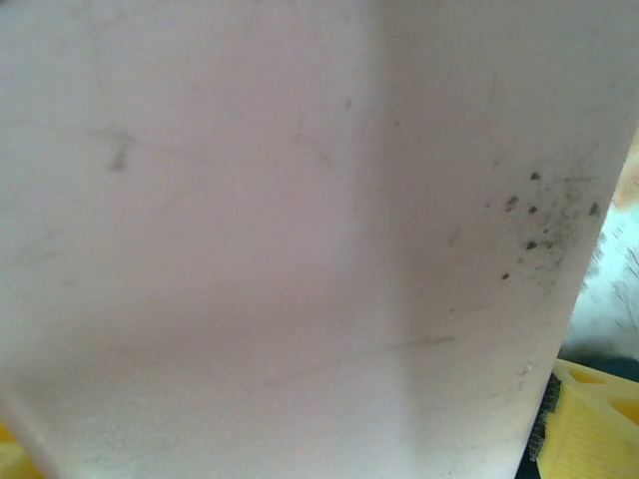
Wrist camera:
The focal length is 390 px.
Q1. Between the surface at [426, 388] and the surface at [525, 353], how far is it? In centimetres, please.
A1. Approximately 1.8 cm.

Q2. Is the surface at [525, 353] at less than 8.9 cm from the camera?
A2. Yes.

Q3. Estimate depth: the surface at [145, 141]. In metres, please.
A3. Approximately 0.039 m.

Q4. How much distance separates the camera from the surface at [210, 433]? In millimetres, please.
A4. Approximately 58 mm.

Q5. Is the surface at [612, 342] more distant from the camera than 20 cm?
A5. Yes.

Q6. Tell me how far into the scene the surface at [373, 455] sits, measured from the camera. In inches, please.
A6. Approximately 2.8 in.

